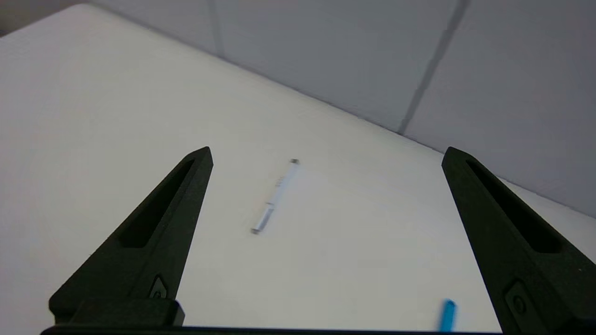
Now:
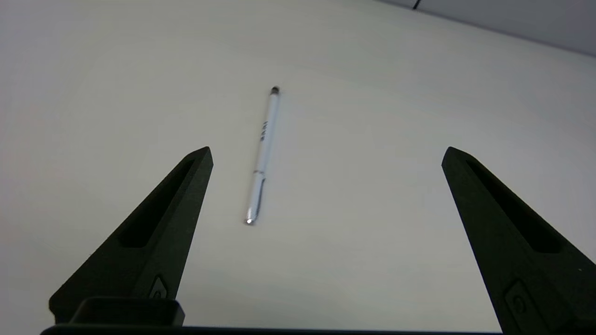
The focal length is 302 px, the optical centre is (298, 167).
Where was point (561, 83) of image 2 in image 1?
hidden
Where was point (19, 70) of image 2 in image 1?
[138, 113]
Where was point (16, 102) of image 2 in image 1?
[129, 130]
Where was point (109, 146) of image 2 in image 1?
hidden
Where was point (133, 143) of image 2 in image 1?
hidden
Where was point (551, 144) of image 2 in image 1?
hidden
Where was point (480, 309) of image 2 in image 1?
out of view
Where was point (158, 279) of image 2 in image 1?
on the gripper
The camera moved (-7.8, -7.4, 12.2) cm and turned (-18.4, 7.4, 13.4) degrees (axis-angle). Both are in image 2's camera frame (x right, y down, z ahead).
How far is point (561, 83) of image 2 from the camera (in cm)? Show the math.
Same point in image 1: hidden, so can't triangulate
Depth by eye ~ 39.1 cm
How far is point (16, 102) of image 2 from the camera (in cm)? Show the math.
Same point in image 1: (129, 130)
Lens distortion: small
Without the rotation = (129, 130) rotated by (18.4, -7.4, -13.4) degrees = (40, 71)
Disparity in y = 71 - 102 = -31 px
Pixels from centre = 71 - 167 = -96 px
Depth = (focal length * move down - pixels from centre * move ahead) / disparity = (302 * (-7.4) - (-96) * 12.2) / (-31) = (-2234.8 - (-1171.2)) / (-31) = -1063.6 / (-31) = 34.3 cm
